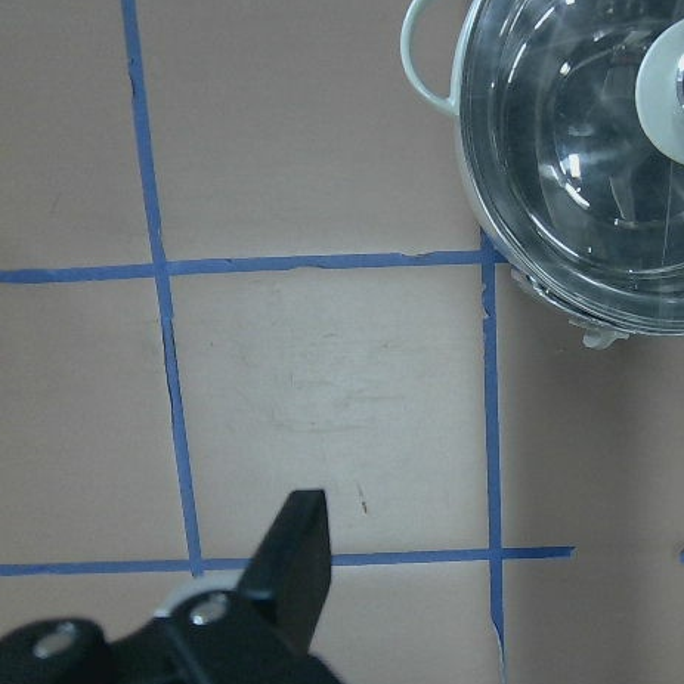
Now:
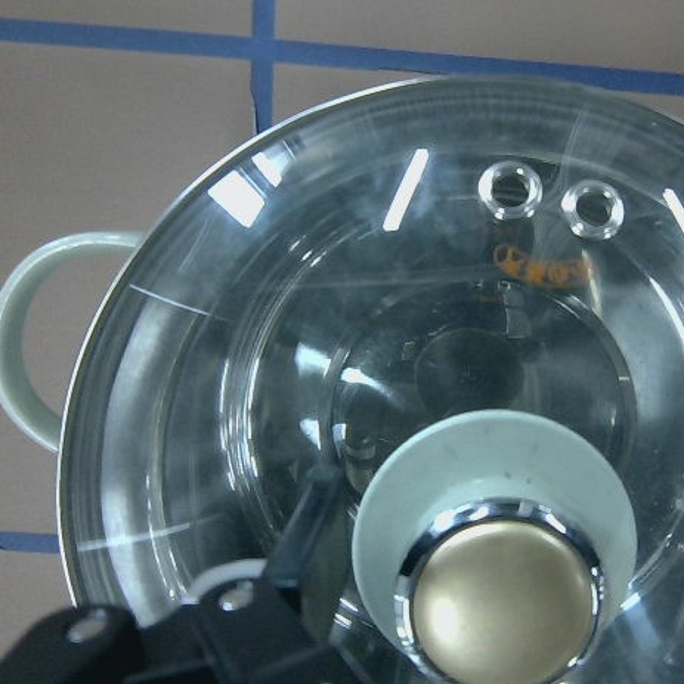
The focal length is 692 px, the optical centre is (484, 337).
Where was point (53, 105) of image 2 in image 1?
out of view
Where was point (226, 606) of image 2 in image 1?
on the gripper
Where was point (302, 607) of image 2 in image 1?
on the gripper
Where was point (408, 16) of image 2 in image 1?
out of view
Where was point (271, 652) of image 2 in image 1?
on the gripper
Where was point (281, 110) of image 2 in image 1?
out of view
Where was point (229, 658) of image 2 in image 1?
on the gripper
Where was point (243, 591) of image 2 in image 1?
on the gripper
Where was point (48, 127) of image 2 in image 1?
out of view
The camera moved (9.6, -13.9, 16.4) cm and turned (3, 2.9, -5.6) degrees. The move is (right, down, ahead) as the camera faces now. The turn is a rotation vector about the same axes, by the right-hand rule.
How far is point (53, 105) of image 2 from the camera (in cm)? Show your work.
Match in image 1: out of view, so can't triangulate
Estimated depth ≈ 30.6 cm
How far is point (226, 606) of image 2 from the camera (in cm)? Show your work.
Match in image 1: it moves with the camera, so can't triangulate
Estimated depth ≈ 9.8 cm
